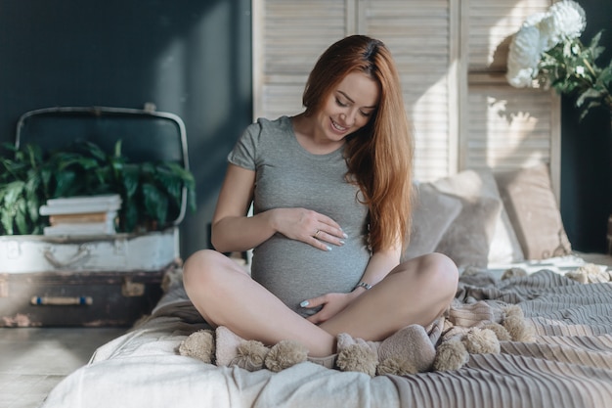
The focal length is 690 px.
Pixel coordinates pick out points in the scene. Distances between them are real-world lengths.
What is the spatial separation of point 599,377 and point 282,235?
0.86m

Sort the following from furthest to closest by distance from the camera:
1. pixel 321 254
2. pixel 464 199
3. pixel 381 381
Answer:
pixel 464 199, pixel 321 254, pixel 381 381

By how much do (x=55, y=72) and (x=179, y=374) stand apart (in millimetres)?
2696

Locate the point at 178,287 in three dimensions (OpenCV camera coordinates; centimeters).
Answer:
(-50, 32, 271)

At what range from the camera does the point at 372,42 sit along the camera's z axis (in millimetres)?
1905

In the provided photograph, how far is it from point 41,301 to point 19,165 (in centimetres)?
71

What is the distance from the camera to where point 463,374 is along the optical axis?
1539 mm

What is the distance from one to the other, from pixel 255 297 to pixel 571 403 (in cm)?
73

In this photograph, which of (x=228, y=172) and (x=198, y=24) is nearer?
(x=228, y=172)

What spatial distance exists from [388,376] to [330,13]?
101 inches

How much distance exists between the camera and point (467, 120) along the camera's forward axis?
3.74 metres

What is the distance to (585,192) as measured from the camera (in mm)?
3779

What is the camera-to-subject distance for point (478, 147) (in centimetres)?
375

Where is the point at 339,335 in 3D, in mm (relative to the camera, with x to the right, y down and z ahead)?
(82, 319, 1688)

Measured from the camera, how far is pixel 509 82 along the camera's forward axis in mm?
3623

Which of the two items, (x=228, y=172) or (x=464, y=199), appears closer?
(x=228, y=172)

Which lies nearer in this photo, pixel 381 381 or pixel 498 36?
pixel 381 381

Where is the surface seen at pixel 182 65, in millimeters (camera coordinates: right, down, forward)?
(-675, -757, 3781)

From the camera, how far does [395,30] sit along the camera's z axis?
12.3 feet

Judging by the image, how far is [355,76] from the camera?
1856 mm

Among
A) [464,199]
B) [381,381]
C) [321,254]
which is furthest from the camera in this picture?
[464,199]

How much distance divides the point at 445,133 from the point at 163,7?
1670 mm

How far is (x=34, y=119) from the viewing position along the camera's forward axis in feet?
12.3
